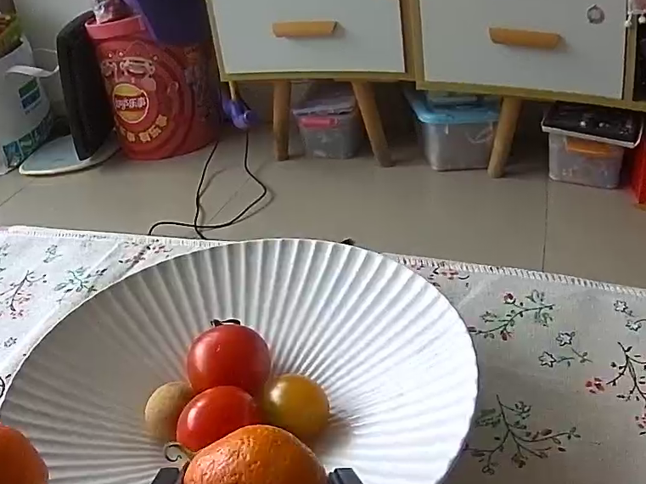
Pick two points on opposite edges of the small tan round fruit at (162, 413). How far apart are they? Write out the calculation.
Actual span ≈ 2.8 cm
Edge pixels: (152, 437), (178, 381)
Span in pixels = √((178 − 152)² + (437 − 381)²) = 62 px
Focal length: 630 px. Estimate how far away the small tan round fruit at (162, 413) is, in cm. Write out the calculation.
Distance = focal length × actual span / span in pixels = 630 × 2.8 / 62 = 28.5 cm
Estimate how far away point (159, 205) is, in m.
1.208
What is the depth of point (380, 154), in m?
1.173
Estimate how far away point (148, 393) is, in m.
0.301
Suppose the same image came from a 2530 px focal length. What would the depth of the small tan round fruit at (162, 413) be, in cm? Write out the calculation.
Distance = focal length × actual span / span in pixels = 2530 × 2.8 / 62 = 114.3 cm
